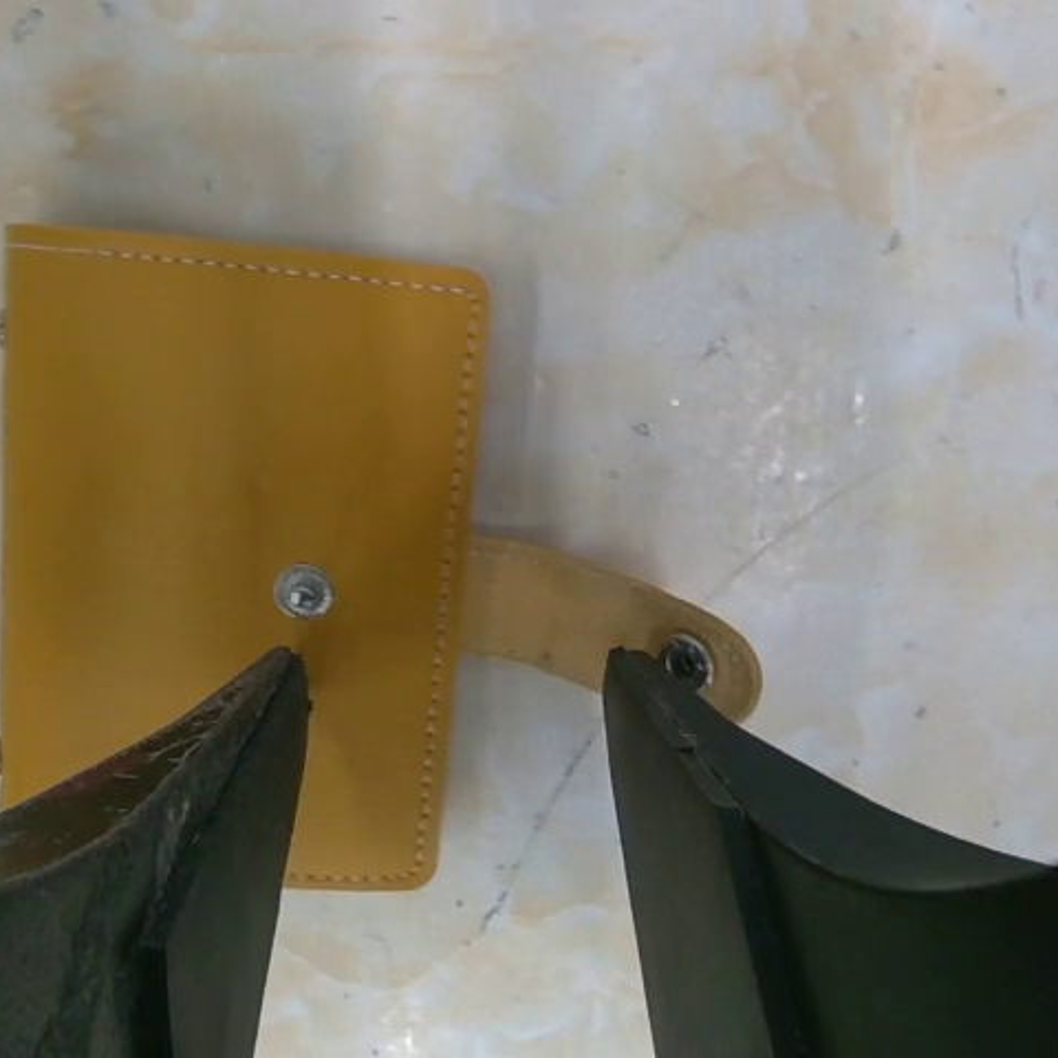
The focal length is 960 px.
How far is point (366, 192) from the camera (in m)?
0.154
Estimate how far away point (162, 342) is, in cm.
14.4
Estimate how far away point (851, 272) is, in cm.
15.5
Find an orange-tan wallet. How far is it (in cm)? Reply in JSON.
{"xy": [247, 380], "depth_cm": 14.6}
